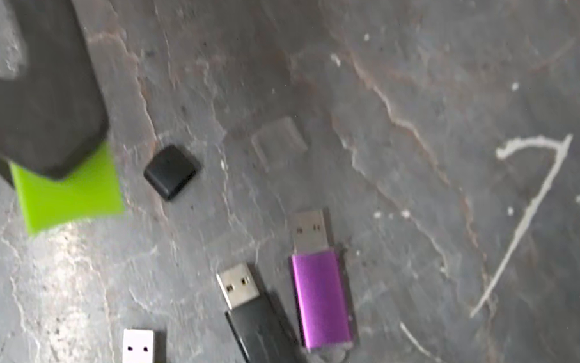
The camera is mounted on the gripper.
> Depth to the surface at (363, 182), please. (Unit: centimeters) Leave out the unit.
17.5
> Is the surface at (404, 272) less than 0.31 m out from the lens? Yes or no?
Yes.
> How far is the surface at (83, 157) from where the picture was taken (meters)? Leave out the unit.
0.075
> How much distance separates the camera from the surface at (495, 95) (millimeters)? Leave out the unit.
187
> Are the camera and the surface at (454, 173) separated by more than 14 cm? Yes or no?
Yes.
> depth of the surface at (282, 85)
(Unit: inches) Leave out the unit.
7.2
